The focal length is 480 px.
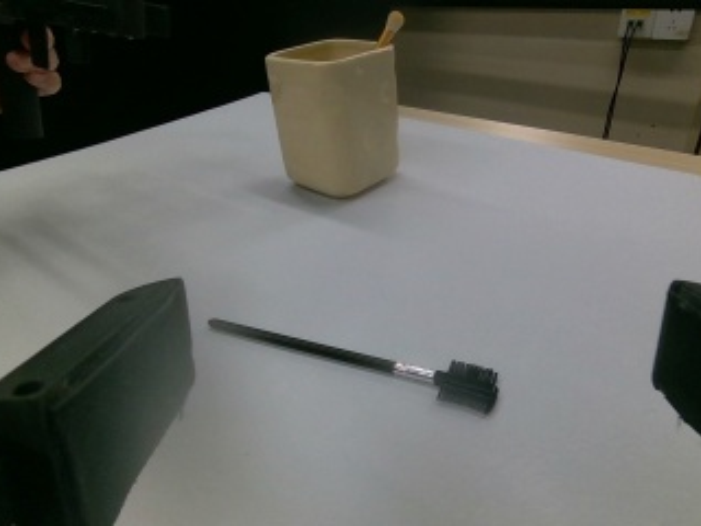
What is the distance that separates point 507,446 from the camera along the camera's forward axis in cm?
19.1

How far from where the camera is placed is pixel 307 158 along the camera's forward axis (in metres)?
0.390

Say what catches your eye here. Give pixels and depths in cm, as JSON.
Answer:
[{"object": "cream square cup", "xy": [334, 115], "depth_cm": 35.1}, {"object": "thin black brush", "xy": [360, 358], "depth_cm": 23.9}, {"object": "wall socket", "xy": [667, 25], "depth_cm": 114.2}]

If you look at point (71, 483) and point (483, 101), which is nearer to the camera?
point (71, 483)

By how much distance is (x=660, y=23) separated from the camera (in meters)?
1.149

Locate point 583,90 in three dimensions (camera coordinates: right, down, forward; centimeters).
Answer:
(68.4, -50.4, 134.9)

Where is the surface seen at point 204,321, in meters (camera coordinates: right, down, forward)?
(-0.084, 0.034, 0.282)

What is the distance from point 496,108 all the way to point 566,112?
0.755ft

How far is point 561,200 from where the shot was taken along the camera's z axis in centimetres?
35.7

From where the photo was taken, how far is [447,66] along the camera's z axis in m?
1.595

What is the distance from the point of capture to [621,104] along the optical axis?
1.302m

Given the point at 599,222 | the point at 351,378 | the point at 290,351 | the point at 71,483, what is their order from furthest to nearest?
the point at 599,222
the point at 290,351
the point at 351,378
the point at 71,483

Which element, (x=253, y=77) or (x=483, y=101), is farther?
(x=483, y=101)

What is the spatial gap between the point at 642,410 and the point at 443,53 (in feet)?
5.245

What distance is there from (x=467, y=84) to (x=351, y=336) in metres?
1.520

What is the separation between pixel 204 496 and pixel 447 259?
19.4cm

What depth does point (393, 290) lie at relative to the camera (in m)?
0.288

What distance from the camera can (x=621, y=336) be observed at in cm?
23.4
